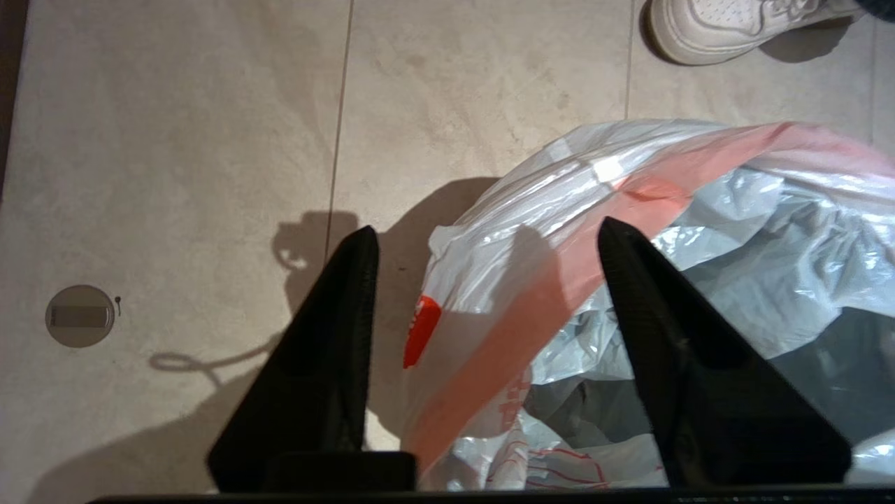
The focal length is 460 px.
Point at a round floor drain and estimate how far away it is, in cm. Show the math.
Pixel: (79, 310)
Opposite edges: (80, 285), (80, 347)
Size in pixels = 347 - 285 = 62 px
Physical size ≈ 6.3 cm
Distance from the camera = focal length × physical size / size in pixels = 460 × 6.3 / 62 = 46.7 cm
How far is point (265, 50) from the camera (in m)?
0.483
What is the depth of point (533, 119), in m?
0.507
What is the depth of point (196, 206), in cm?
47.5
